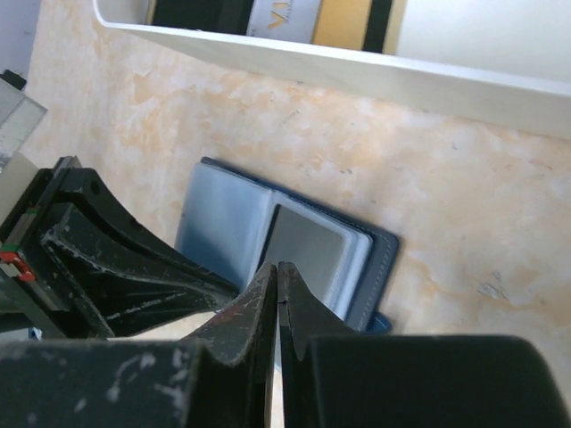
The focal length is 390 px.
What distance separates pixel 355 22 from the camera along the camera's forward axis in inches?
7.96

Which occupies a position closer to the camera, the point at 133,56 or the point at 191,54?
the point at 191,54

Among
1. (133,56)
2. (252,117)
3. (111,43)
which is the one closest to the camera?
(252,117)

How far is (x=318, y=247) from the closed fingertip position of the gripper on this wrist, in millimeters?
65

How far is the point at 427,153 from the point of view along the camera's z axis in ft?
0.60

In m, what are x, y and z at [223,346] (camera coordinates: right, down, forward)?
(-0.011, 0.025, 0.071)

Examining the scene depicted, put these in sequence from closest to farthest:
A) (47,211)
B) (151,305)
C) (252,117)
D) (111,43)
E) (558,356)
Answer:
(558,356) → (47,211) → (151,305) → (252,117) → (111,43)

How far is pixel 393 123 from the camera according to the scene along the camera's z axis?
0.19 m

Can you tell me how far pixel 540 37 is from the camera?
15.2 cm

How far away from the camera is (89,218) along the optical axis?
20.6 centimetres

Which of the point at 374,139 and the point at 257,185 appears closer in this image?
the point at 374,139

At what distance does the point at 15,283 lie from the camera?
17.9cm

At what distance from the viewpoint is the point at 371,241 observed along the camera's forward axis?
0.636 feet

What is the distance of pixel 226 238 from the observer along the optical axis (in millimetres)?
259

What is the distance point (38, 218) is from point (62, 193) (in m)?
0.02

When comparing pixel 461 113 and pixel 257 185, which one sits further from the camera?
pixel 257 185

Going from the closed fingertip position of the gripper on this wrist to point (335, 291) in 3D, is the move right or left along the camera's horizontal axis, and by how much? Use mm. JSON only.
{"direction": "right", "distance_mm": 28}

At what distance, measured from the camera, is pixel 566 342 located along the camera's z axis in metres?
0.15

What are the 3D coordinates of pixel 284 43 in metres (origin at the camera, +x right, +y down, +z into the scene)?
(0.000, -0.062, 0.139)

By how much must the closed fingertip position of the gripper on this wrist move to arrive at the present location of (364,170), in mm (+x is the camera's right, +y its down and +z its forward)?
(44, -44, 55)

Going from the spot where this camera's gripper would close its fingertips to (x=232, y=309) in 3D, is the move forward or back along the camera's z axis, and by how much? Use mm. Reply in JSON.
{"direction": "back", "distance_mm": 53}

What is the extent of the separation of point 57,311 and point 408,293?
0.18 meters

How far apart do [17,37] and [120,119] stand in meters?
0.34

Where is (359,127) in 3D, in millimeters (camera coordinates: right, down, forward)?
(39, -46, 206)

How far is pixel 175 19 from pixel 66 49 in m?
0.32

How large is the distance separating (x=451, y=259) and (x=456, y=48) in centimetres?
9.6

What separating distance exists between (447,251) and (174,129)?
236 mm
